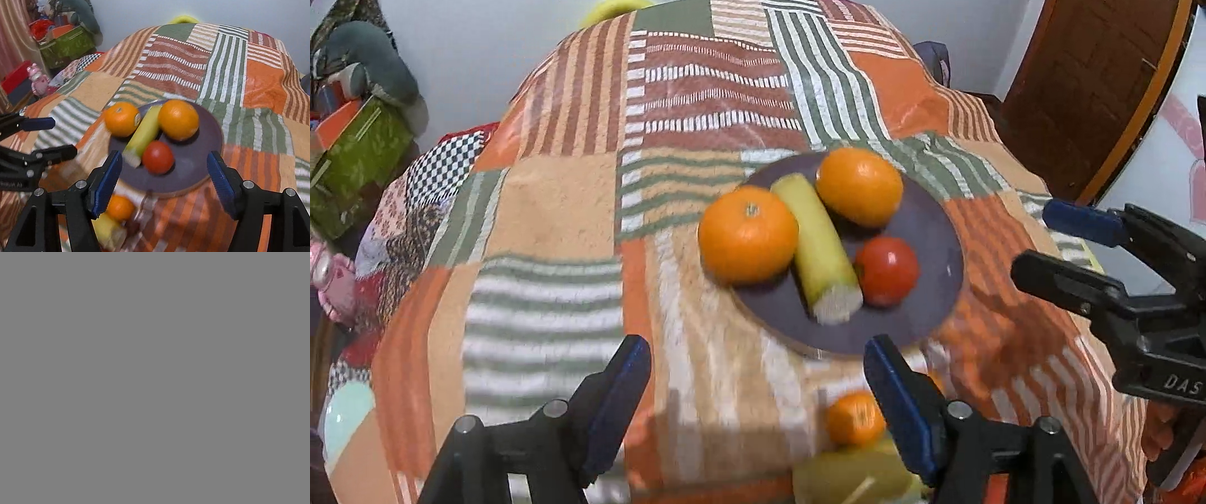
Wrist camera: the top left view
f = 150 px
Query: From the camera, how far is the tomato @ (158, 157) (cm)?
Result: The camera is 20.6 cm from the tomato @ (158, 157).
Query: At what distance from the camera does the green box @ (67, 46) appear (cm)?
Result: Depth: 112.7 cm.
Query: Give me the range from the camera to the surface at (233, 107). [cm]
Result: I'd say 30.5 cm.
Query: What distance separates the dark round plate @ (193, 170) from the tomato @ (158, 157) (cm)?
Result: It's about 5.7 cm.
Query: Let me know the depth of the pink toy @ (39, 81). [cm]
Result: Approximately 73.1 cm.
Query: How far is the pink toy @ (39, 81) away from the green box @ (67, 46) (cm)?
Result: About 61.0 cm apart.
